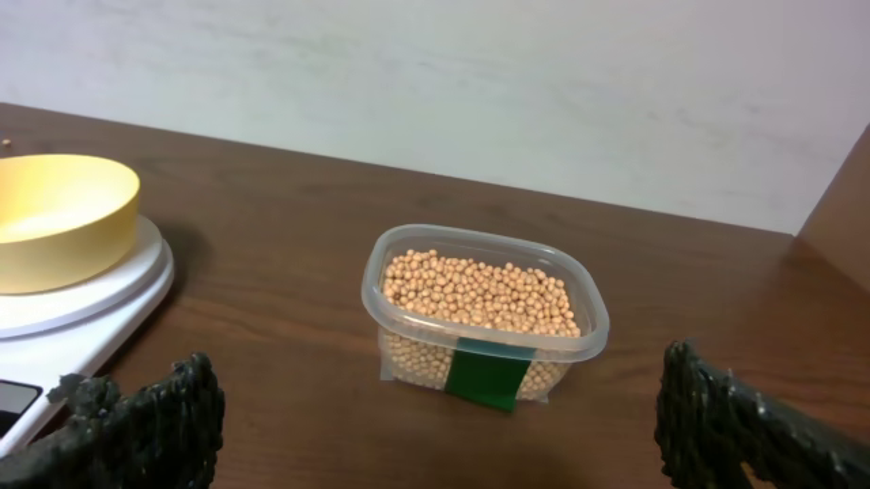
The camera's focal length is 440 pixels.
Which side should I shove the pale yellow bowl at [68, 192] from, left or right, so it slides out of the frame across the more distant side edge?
left

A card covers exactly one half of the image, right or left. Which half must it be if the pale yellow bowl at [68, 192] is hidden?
left

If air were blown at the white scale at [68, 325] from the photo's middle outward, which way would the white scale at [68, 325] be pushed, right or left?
left

